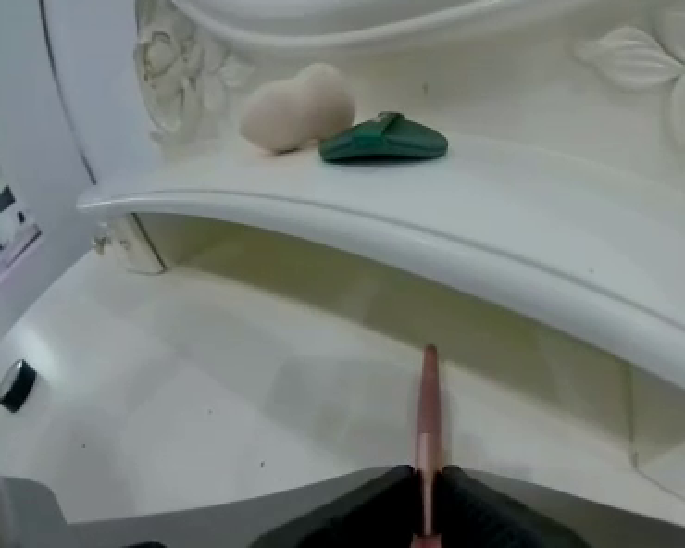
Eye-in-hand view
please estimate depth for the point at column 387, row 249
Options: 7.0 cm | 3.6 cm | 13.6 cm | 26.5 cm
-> 7.0 cm
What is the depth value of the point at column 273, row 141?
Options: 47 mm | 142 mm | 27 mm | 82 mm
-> 142 mm
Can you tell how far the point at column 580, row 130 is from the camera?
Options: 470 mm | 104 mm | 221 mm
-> 104 mm
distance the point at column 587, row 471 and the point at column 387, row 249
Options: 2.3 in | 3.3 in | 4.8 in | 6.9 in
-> 4.8 in
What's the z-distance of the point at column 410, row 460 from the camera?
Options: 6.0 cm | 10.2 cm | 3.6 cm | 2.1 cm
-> 10.2 cm
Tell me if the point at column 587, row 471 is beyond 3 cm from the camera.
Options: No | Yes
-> Yes
